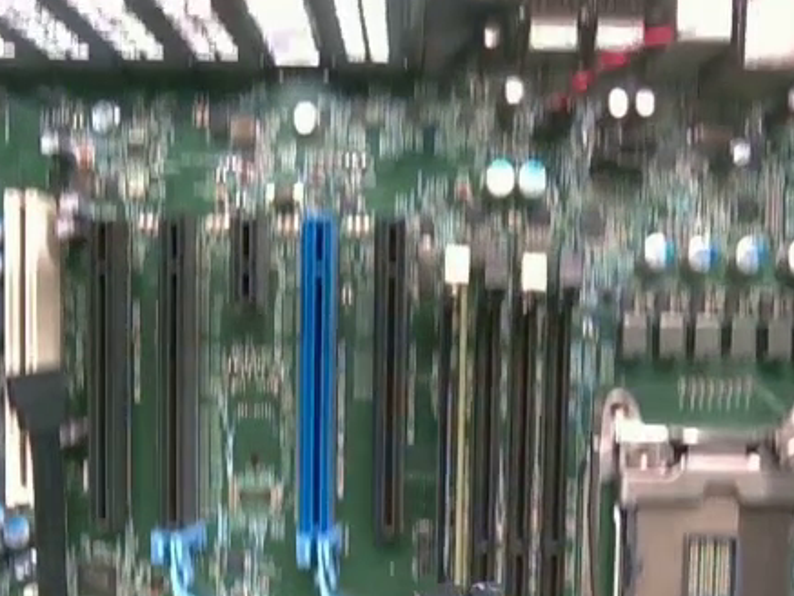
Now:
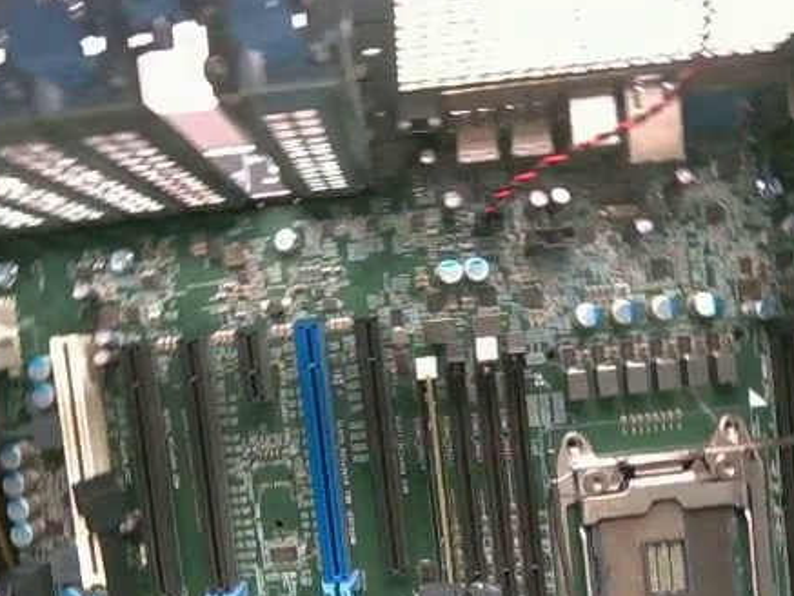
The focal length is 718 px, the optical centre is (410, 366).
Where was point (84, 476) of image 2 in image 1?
[25, 368]
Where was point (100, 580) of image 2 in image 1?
[28, 497]
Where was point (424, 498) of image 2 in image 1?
[432, 450]
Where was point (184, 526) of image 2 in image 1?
[140, 447]
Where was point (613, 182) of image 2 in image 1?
[706, 98]
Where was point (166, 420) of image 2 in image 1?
[134, 317]
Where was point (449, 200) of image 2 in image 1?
[509, 94]
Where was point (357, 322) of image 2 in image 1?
[379, 227]
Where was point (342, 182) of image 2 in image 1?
[385, 52]
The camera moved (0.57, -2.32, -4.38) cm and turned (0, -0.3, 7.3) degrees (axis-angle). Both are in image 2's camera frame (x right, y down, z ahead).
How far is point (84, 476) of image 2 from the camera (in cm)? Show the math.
Same point in image 1: (25, 368)
Lens distortion: small
With the camera's turn undone = (25, 368) rotated by (0, 0.3, -7.3) degrees = (33, 417)
Disparity in y = 417 − 476 = -59 px
Pixels from centre = 417 − 366 = 51 px
Depth = (focal length × move down − pixels from centre × move ahead) ÷ disparity = (718 × (-2.32) − 51 × (-4.38)) ÷ (-59) = (-1665.76 − (-223.38)) ÷ (-59) = -1442.38 ÷ (-59) = 24.4 cm
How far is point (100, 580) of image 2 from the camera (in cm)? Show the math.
Same point in image 1: (28, 497)
Lens distortion: small
With the camera's turn undone = (28, 497) rotated by (0, 0.3, -7.3) degrees = (52, 544)
Disparity in x = 52 − 100 = -48 px
Pixels from centre = 52 − 410 = -358 px
Depth = (focal length × move right − pixels from centre × move ahead) ÷ disparity = (718 × 0.57 − (-358) × (-4.38)) ÷ (-48) = (409.26 − 1568.04) ÷ (-48) = -1158.78 ÷ (-48) = 24.1 cm
